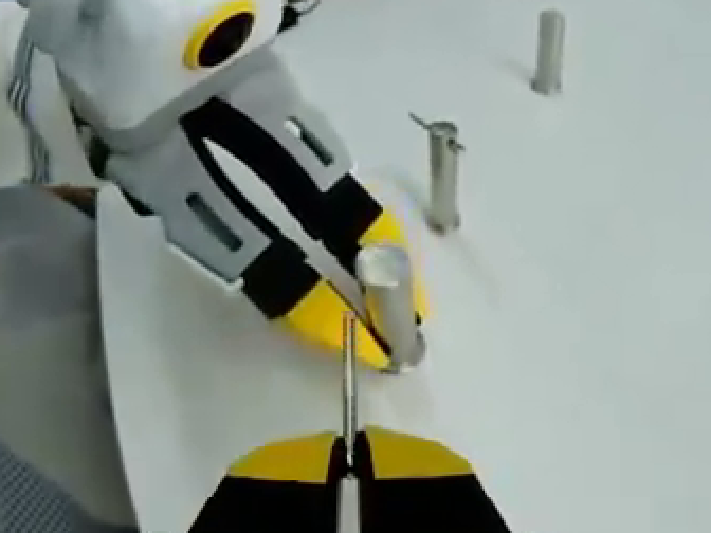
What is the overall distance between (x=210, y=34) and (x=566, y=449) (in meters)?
0.194

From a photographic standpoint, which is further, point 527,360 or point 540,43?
point 540,43

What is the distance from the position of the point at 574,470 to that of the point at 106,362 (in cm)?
23.4

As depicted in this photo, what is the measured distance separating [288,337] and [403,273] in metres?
0.087

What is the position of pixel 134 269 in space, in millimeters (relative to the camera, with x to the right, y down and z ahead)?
(-136, 4, 254)

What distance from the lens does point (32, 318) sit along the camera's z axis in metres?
0.204

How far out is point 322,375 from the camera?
19.6 centimetres

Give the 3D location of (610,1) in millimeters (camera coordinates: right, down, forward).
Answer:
(332, -331, 432)

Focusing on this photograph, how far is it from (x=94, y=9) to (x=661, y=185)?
0.996ft

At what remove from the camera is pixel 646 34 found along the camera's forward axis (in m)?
0.366

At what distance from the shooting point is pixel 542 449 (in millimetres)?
160

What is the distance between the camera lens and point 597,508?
0.456 feet

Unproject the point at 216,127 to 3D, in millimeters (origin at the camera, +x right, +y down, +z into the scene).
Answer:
(-56, -55, 168)

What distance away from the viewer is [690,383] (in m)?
0.159

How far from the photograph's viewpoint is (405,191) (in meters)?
0.261

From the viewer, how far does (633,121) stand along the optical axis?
27.6 cm

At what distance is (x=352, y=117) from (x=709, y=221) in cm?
25.9

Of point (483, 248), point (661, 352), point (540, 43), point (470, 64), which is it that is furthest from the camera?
point (470, 64)

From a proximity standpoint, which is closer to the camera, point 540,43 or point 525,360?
point 525,360

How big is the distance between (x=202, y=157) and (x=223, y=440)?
0.395 feet

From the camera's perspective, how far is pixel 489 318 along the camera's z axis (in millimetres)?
201

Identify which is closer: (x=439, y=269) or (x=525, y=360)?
(x=525, y=360)

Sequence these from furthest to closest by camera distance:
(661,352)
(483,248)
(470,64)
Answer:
(470,64)
(483,248)
(661,352)
